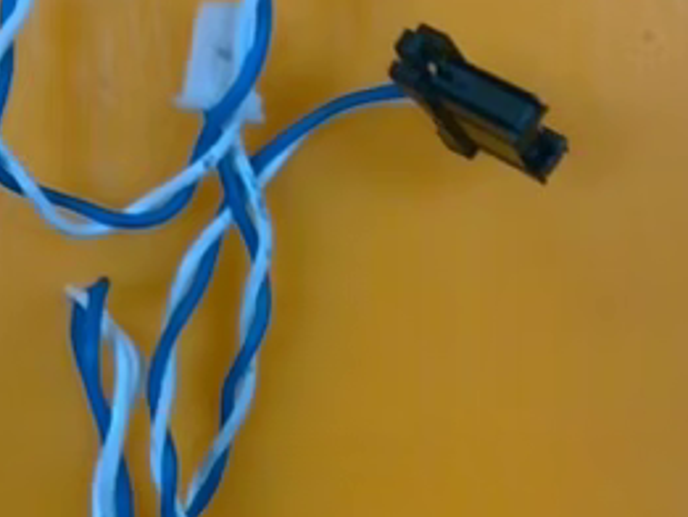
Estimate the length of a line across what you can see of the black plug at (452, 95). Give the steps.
Actual span ≈ 1.4 cm
Opposite edges: (393, 56), (555, 164)
Apparent span = √((555 - 393)² + (164 - 56)²) = 195 px
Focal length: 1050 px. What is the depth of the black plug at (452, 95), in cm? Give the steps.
Distance = focal length · actual span / apparent span = 1050 · 1.4 / 195 = 7.5 cm
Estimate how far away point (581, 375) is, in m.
0.088
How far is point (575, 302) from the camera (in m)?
0.087
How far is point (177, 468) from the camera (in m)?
0.090
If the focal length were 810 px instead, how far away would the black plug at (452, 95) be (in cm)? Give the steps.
Distance = focal length · actual span / apparent span = 810 · 1.4 / 195 = 5.8 cm
